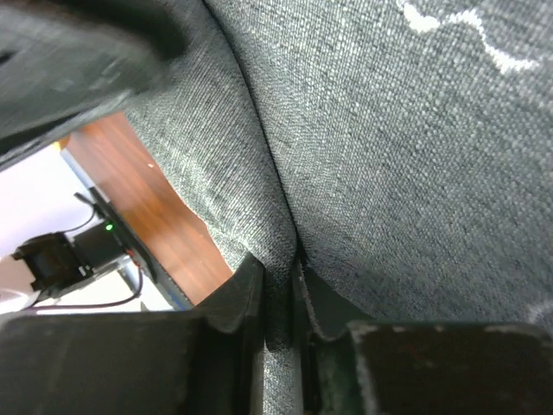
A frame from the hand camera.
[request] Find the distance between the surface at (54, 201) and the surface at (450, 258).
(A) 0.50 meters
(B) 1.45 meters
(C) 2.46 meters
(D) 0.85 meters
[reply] D
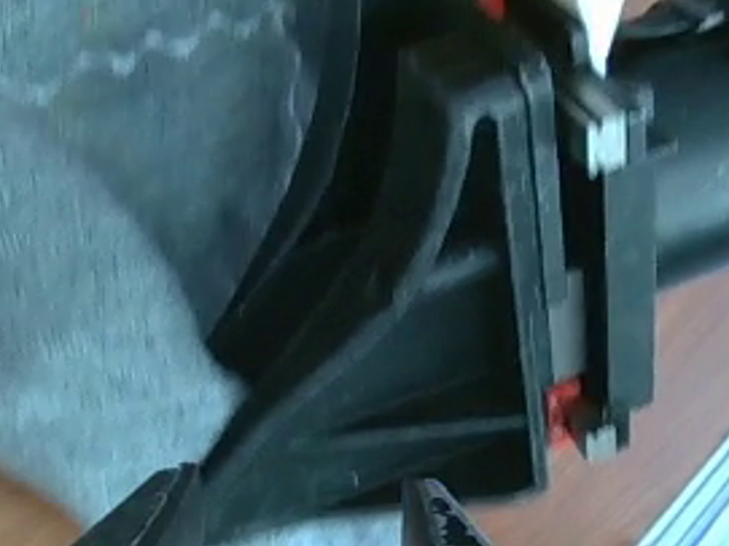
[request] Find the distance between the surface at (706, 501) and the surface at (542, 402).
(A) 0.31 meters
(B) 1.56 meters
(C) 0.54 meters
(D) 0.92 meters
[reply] C
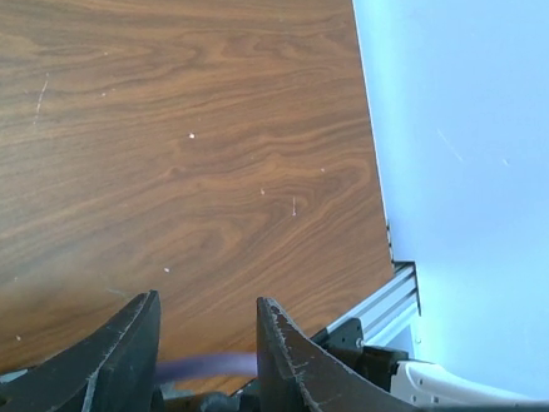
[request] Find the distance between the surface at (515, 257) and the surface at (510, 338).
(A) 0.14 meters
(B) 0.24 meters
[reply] A
